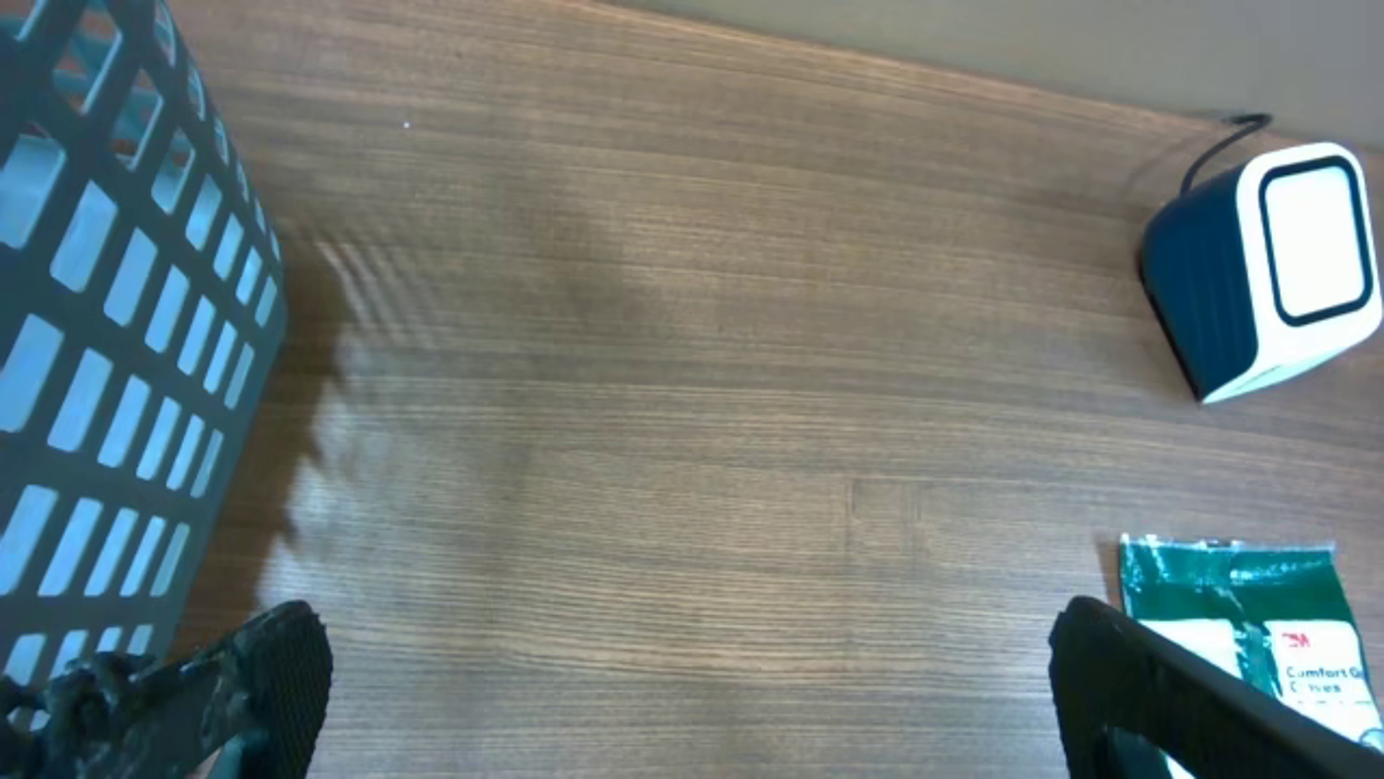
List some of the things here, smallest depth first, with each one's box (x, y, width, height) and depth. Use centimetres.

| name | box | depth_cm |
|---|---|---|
| blue and white speaker | [1142, 143, 240, 259] | 35.8 |
| green plastic packet | [1120, 534, 264, 217] | 36.6 |

